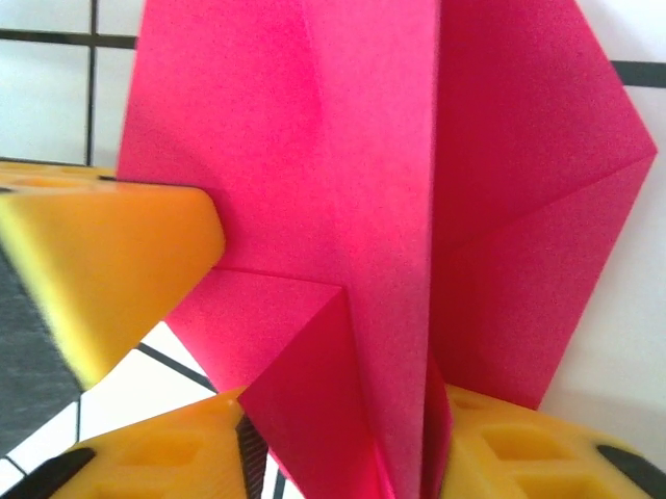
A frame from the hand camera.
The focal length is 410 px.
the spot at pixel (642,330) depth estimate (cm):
7.5
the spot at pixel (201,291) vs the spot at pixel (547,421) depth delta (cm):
2.7
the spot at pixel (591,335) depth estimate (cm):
7.9
